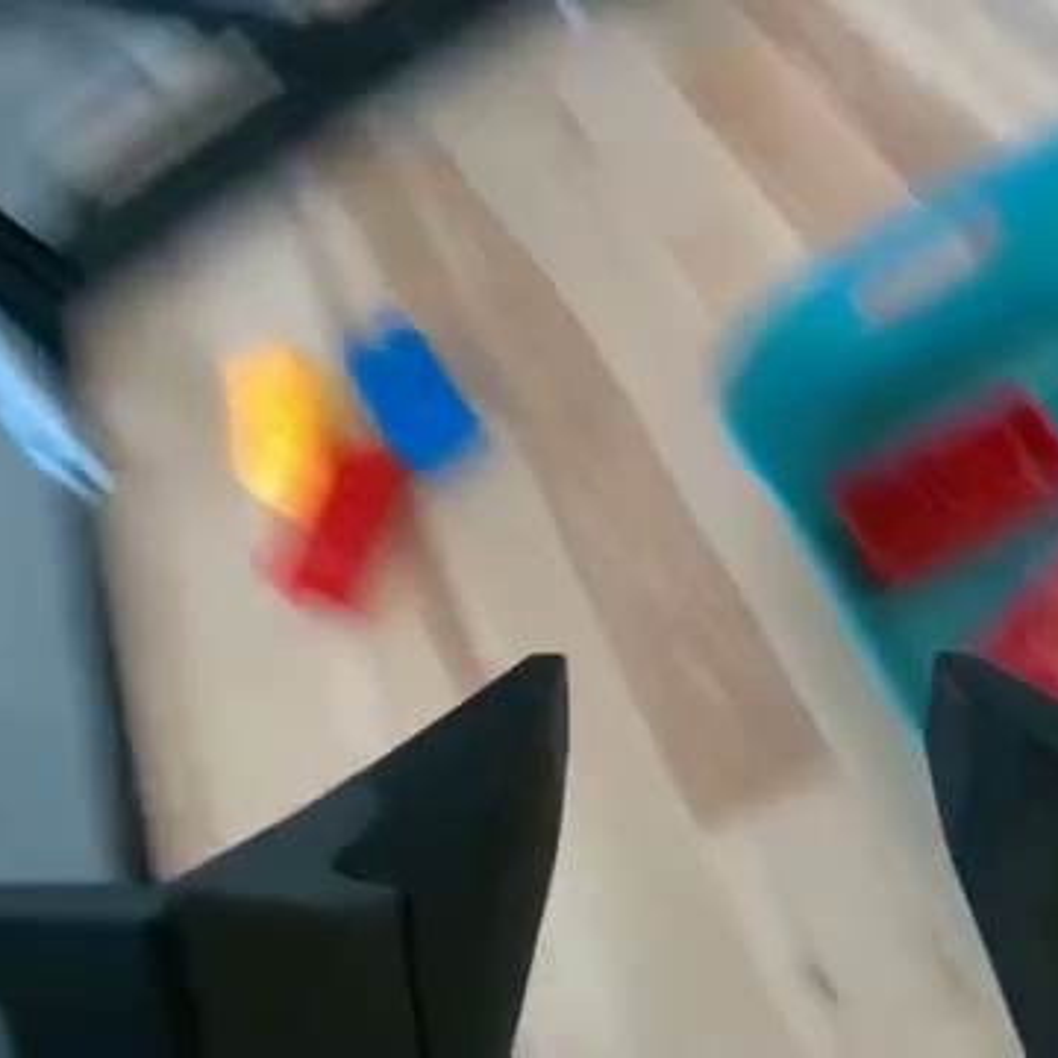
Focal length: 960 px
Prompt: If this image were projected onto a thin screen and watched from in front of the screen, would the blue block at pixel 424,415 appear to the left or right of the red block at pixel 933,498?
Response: left

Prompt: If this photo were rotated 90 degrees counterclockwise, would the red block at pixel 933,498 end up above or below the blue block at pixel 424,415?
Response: above

